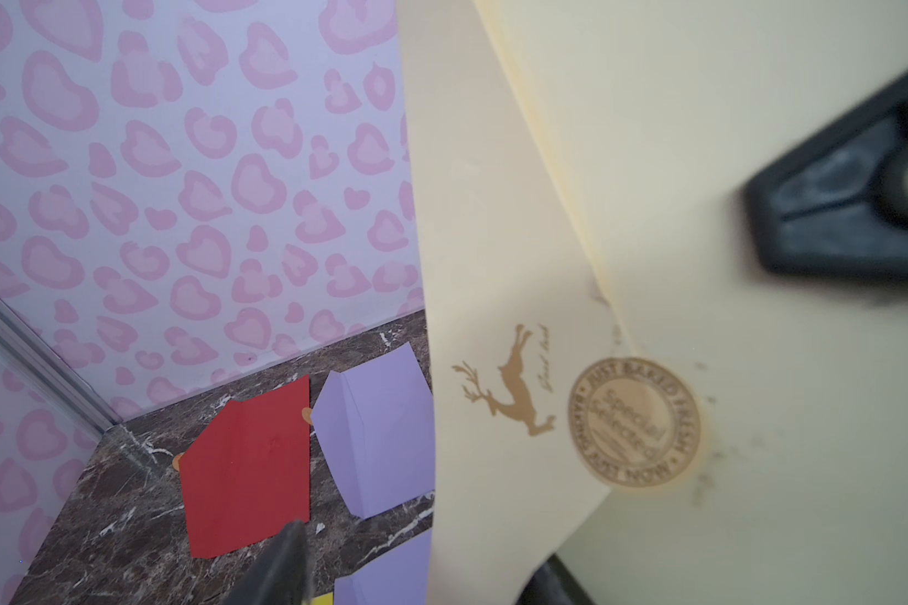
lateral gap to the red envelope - 19.8 cm left
